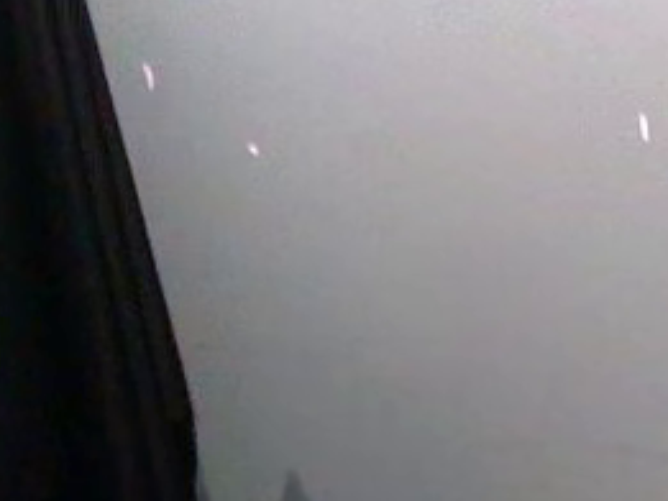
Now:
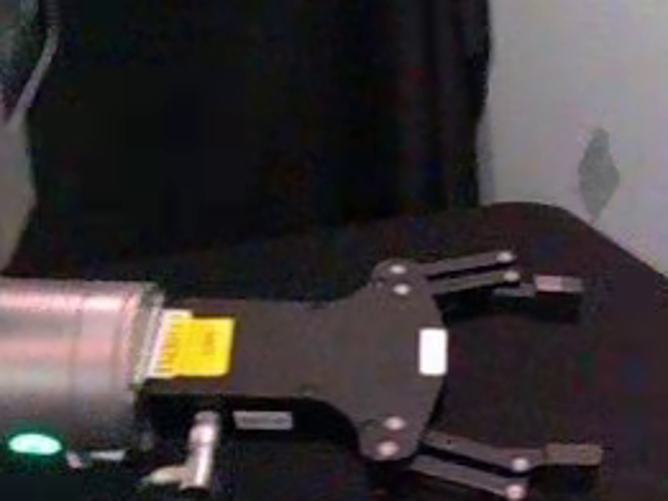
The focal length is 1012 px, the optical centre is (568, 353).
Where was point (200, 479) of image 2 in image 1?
out of view
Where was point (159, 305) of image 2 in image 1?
out of view
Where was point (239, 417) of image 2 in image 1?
out of view
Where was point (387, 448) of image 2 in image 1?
out of view
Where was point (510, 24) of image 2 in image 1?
[207, 393]
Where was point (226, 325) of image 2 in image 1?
out of view
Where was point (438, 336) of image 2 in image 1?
out of view
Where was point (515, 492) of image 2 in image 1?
out of view
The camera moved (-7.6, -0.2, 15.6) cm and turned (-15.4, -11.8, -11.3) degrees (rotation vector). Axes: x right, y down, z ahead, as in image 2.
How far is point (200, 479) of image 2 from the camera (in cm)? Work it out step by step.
Same point in image 1: out of view, so can't triangulate
Depth by eye ≈ 30.8 cm
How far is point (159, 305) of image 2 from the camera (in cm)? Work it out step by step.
Same point in image 1: out of view, so can't triangulate
Depth by eye ≈ 34.1 cm
